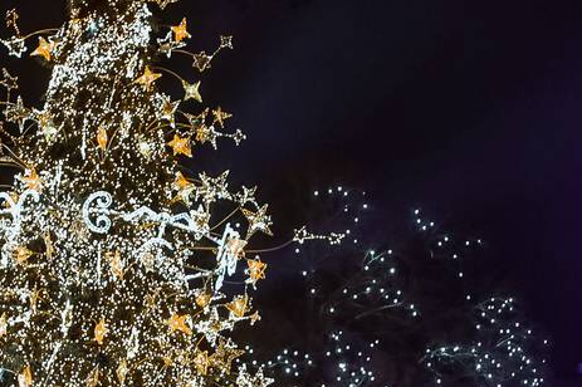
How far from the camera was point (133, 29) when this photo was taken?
2499 centimetres

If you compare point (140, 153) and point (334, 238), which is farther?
point (334, 238)

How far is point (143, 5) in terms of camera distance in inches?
990

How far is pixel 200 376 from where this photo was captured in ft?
83.6

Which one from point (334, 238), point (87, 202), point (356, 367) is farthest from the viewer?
point (356, 367)

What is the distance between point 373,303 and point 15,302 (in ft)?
89.1

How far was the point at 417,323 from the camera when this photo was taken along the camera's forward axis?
171 ft

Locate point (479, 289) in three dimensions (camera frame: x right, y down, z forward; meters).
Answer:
(6.16, 3.14, 54.62)

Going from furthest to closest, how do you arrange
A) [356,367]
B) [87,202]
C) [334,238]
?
[356,367] > [334,238] > [87,202]

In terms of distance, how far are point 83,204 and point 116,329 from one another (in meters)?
1.92

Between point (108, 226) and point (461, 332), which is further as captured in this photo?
point (461, 332)

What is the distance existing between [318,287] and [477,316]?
5.27 meters

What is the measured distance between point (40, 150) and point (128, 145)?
134cm

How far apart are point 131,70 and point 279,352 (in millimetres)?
26198

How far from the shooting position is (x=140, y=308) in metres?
24.7

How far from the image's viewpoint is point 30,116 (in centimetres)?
2512

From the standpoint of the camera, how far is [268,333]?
5124 centimetres

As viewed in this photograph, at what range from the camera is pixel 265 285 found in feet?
173

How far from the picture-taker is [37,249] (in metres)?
25.2

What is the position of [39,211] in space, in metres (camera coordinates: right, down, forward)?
(-3.76, 0.27, 24.94)

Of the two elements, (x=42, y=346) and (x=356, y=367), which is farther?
(x=356, y=367)

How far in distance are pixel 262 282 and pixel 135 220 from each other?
27.5 metres

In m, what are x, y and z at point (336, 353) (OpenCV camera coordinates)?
(1.38, 4.88, 50.78)
